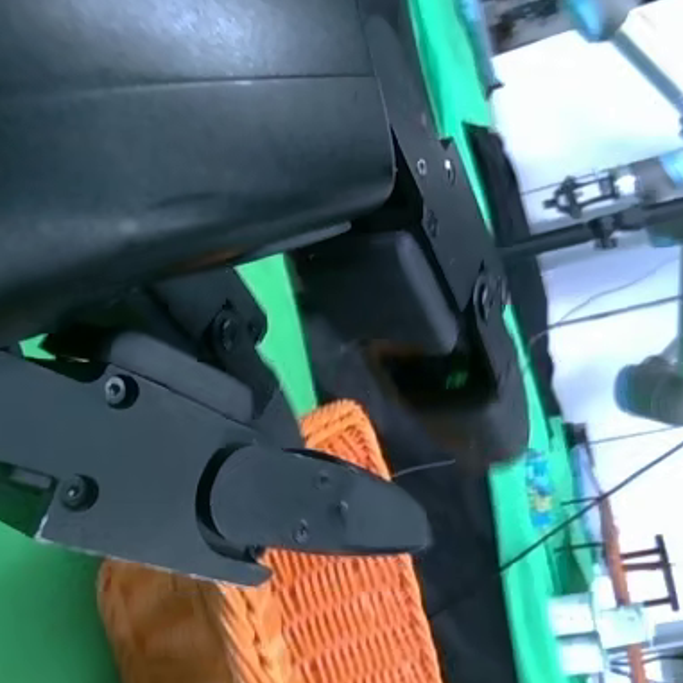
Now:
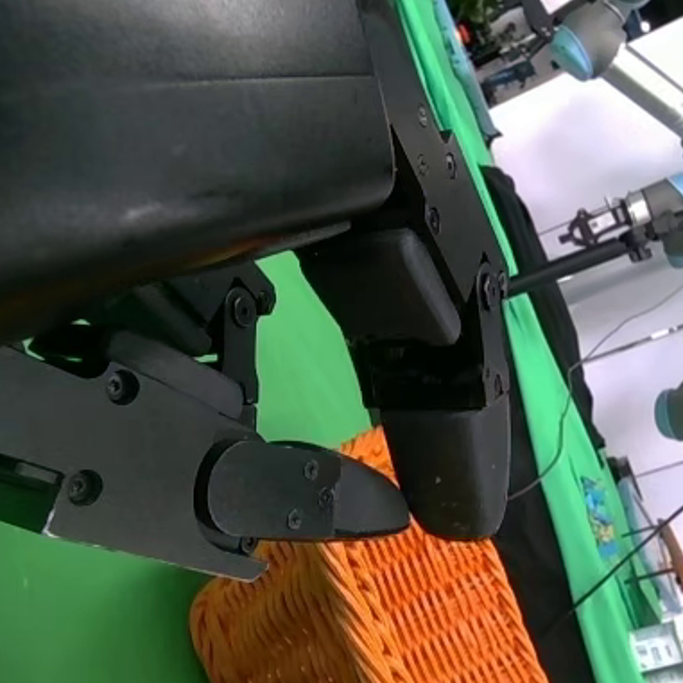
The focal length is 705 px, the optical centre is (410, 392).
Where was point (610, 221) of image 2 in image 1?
[596, 192]
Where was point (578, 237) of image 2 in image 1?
[562, 204]
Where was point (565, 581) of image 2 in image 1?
[494, 545]
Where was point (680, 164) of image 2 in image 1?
[675, 140]
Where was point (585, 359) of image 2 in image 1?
[554, 325]
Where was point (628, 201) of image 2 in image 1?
[616, 174]
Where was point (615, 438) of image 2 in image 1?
[573, 406]
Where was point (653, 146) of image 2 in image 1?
[651, 119]
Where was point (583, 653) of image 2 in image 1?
[503, 613]
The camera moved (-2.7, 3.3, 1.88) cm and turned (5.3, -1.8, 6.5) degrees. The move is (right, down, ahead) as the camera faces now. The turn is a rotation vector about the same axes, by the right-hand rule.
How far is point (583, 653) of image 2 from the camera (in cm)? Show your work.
Match in image 1: (503, 613)
Lens distortion: small
Corrected for the turn = (503, 613) rotated by (-5.3, 1.8, -6.5) degrees = (558, 674)
Disparity in x = 558 - 583 = -25 px
Pixels from centre = 558 - 410 = 148 px
Depth = (focal length · move right - pixels from centre · move ahead) / disparity = (705 · (-2.7) - 148 · 1.88) / (-25) = (-1903.5 - 278.24) / (-25) = -2181.74 / (-25) = 87.3 cm
